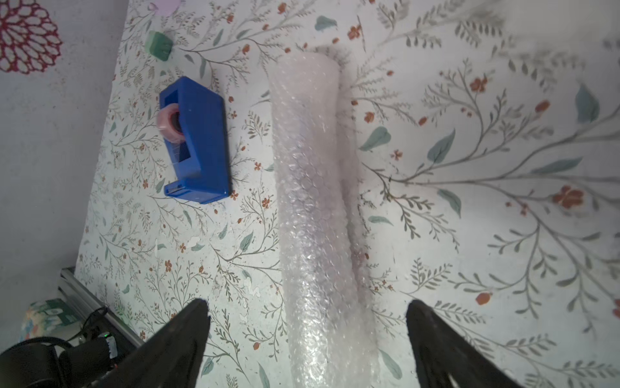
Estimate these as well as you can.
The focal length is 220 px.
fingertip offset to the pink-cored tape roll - 181 millimetres left, 32 millimetres up, 220 millimetres forward
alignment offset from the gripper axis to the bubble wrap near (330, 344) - 18 millimetres right, 100 millimetres down
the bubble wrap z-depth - 181 millimetres
